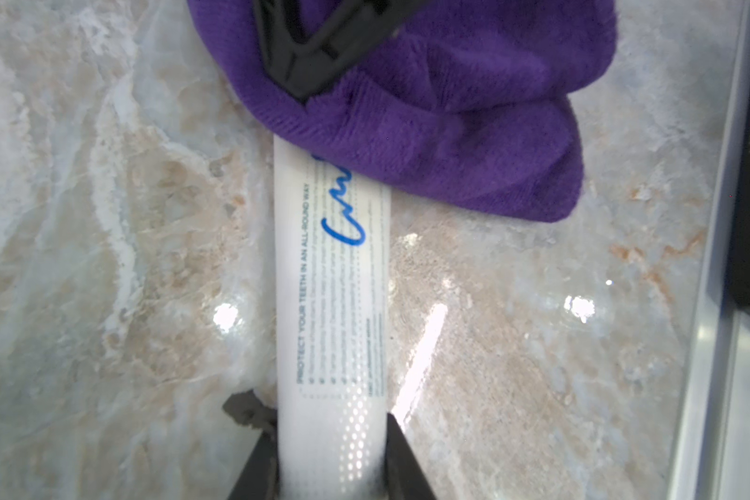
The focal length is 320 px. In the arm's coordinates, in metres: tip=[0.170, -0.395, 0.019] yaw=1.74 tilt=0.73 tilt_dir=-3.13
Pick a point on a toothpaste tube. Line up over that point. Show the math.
Toothpaste tube: pixel (331, 303)
Spot straight below the gripper: (334, 423)
Offset right in the image ≈ -0.002 m
Offset up in the image ≈ 0.032 m
Image right, in the arm's axes = (cos(yaw), sin(yaw)) = (cos(1.74), sin(1.74)) = (-0.168, 0.986)
Image up, in the arm's axes = (-sin(yaw), cos(yaw)) = (-0.986, -0.168)
Move = offset right × image right + offset up × image up = -0.002 × (-0.168, 0.986) + 0.032 × (-0.986, -0.168) = (-0.031, -0.007) m
Goal = tip + move = (0.170, -0.395) + (-0.031, -0.007) = (0.139, -0.402) m
Length of the move = √((-0.031)² + (-0.007)²) = 0.032 m
Lined up before the move (within 0.02 m)? 0.032 ≥ 0.02, so no
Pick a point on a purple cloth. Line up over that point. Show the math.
Purple cloth: pixel (448, 108)
Spot straight below the gripper: (334, 423)
Offset right in the image ≈ 0.038 m
Offset up in the image ≈ 0.092 m
Image right, in the arm's axes = (cos(yaw), sin(yaw)) = (cos(1.74), sin(1.74)) = (-0.168, 0.986)
Image up, in the arm's axes = (-sin(yaw), cos(yaw)) = (-0.986, -0.168)
Move = offset right × image right + offset up × image up = 0.038 × (-0.168, 0.986) + 0.092 × (-0.986, -0.168) = (-0.097, 0.022) m
Goal = tip + move = (0.170, -0.395) + (-0.097, 0.022) = (0.073, -0.373) m
Length of the move = √((-0.097)² + 0.022²) = 0.099 m
Lined up before the move (within 0.02 m)? 0.099 ≥ 0.02, so no
